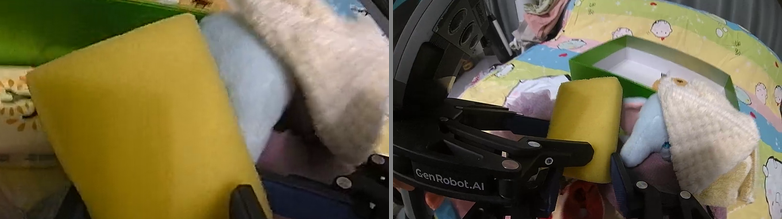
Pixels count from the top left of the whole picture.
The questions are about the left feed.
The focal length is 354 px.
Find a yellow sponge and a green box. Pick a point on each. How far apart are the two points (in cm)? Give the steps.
Yellow sponge: at (142, 132), depth ~ 10.9 cm
Green box: at (50, 17), depth ~ 16.2 cm
Gap across the image ~ 7.1 cm
Depth gap = 16.2 - 10.9 = 5.3 cm
Distance = sqrt(gap across the image**2 + depth gap**2) = sqrt(7.1**2 + 5.3**2) = 8.9 cm
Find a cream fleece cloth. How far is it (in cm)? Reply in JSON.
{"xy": [326, 68], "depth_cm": 13.8}
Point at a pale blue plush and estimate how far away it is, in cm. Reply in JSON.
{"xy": [251, 74], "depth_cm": 15.1}
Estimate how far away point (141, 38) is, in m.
0.12
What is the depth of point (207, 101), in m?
0.12
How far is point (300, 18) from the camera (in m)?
0.14
